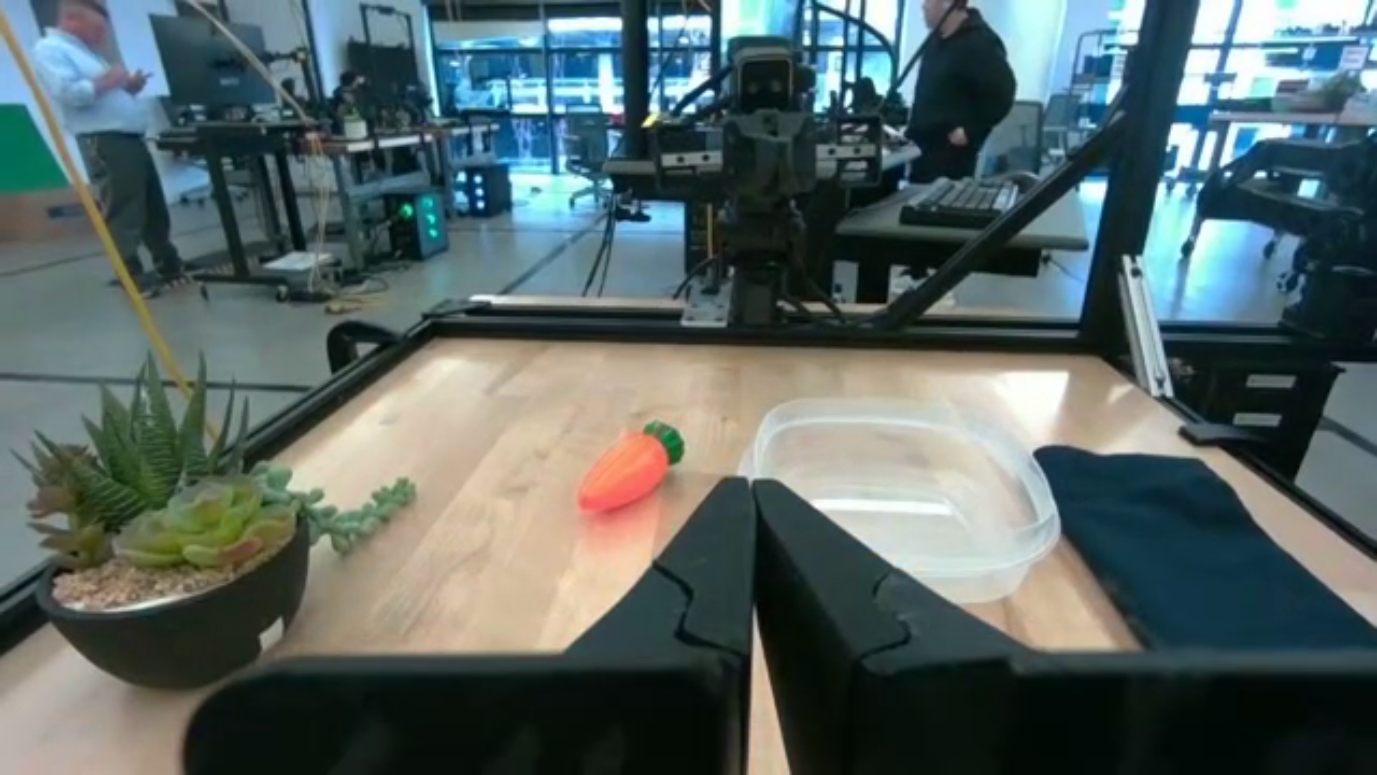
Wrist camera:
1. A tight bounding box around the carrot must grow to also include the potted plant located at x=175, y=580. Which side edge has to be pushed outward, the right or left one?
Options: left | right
left
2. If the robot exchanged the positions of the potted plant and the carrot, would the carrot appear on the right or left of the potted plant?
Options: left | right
left
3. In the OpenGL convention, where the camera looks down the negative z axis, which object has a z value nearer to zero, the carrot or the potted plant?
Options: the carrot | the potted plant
the potted plant
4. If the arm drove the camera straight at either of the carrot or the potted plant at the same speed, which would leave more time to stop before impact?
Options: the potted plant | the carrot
the carrot
